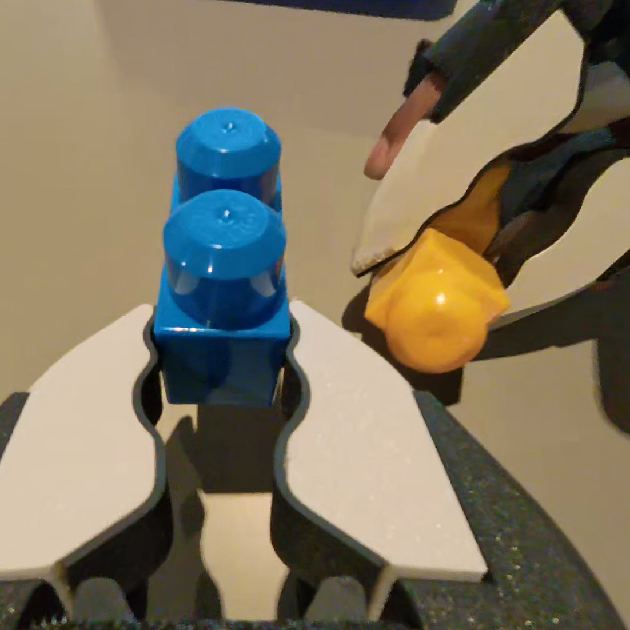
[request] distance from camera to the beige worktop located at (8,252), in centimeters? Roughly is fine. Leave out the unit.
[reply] 22
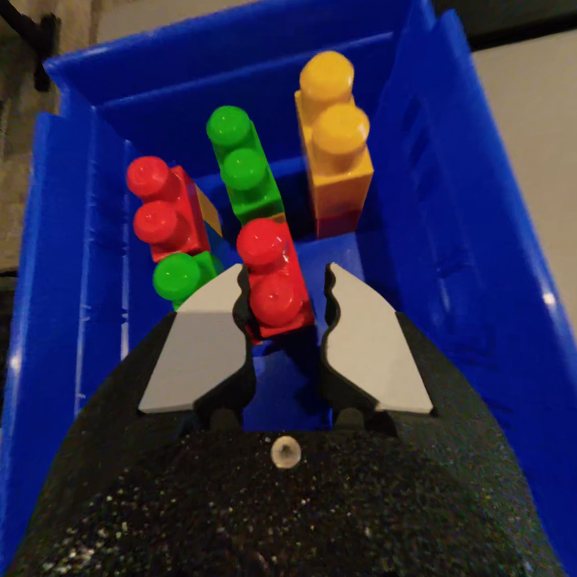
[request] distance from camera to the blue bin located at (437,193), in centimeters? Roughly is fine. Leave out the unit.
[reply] 13
